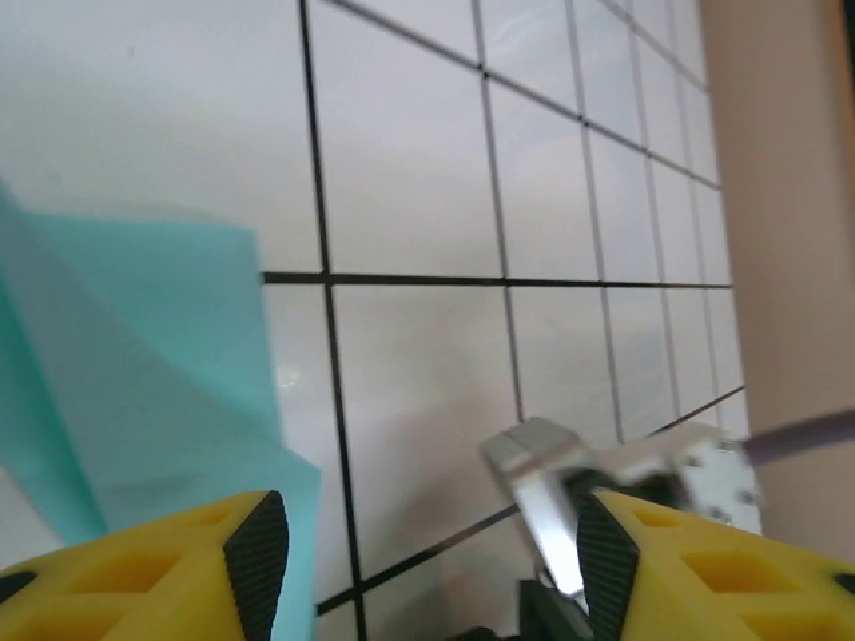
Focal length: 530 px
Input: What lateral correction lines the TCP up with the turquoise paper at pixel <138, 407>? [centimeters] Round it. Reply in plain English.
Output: The lateral shift required before the jaws line up with the turquoise paper at pixel <138, 407> is 7 centimeters left.
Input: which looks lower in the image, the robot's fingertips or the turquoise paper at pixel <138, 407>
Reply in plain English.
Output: In the image, the robot's fingertips appear lower than the turquoise paper at pixel <138, 407>.
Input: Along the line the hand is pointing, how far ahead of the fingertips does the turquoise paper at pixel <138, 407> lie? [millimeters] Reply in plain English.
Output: Counting only the direction the gripper points, the turquoise paper at pixel <138, 407> is ahead of the jaw tips by 36 millimeters.
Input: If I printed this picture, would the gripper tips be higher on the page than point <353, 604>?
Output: Yes.
